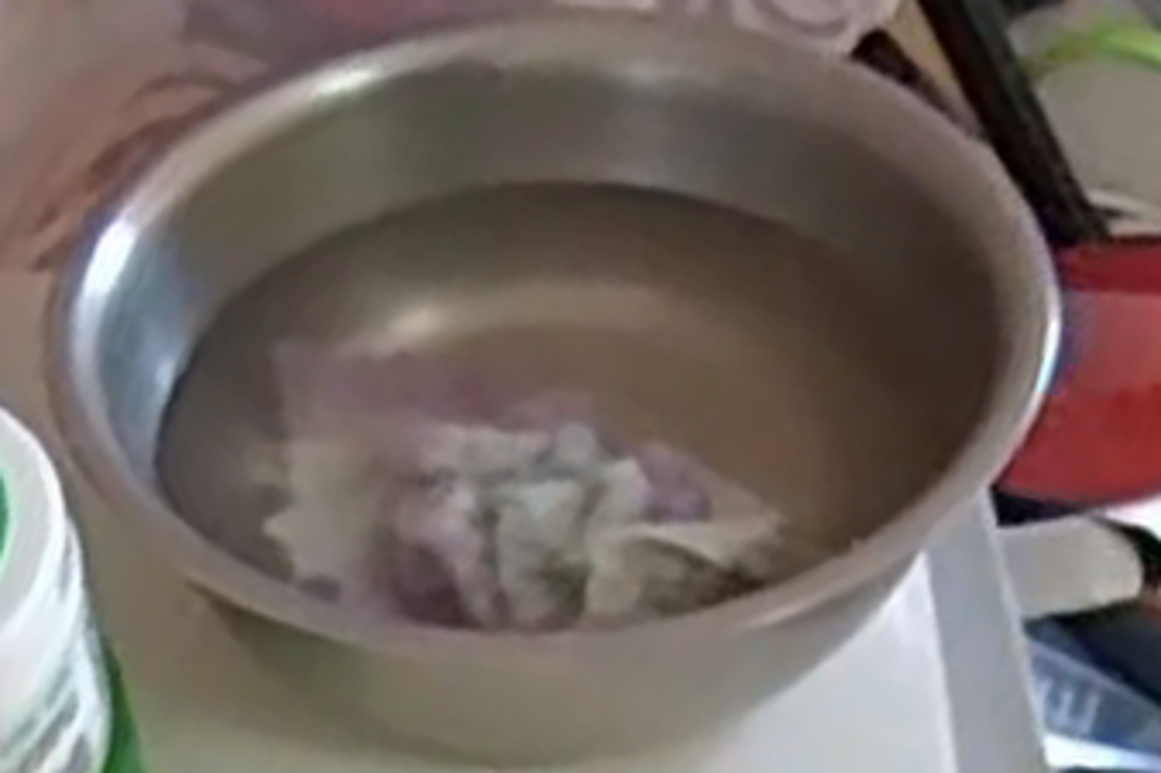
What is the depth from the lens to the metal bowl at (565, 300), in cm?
57.8
